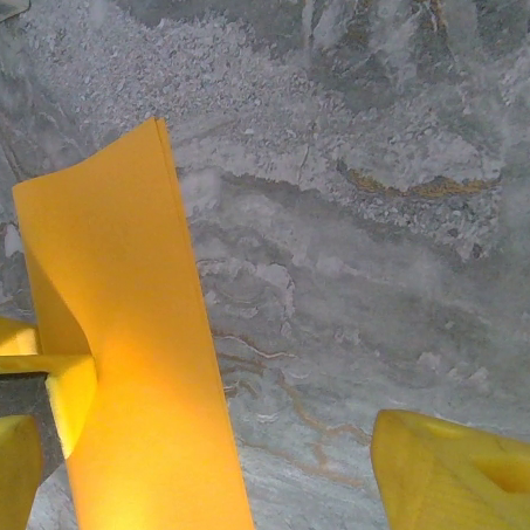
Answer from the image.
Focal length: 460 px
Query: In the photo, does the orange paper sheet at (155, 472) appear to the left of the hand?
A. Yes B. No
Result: A.
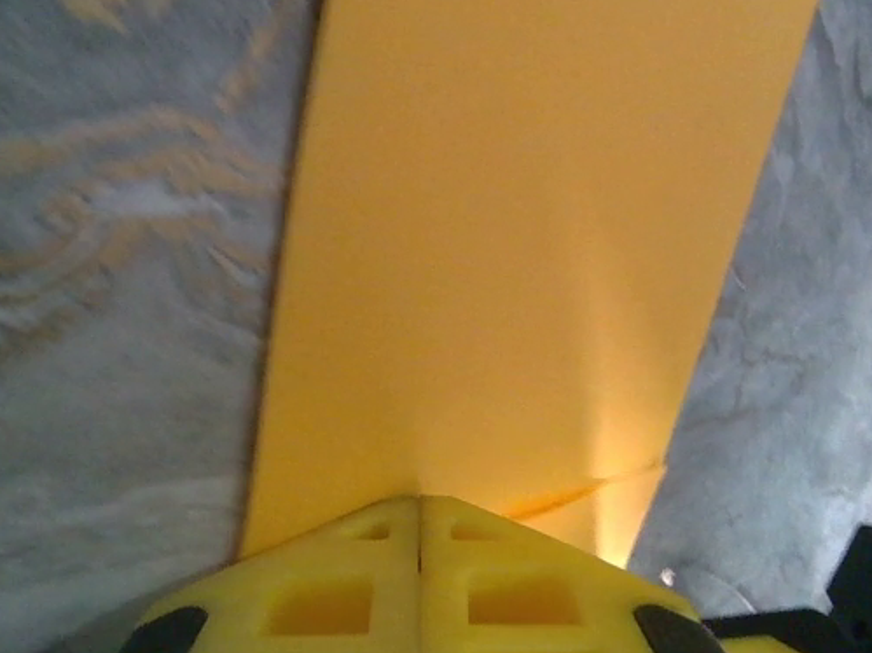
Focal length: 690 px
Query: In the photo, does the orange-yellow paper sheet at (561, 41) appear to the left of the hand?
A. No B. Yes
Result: A.
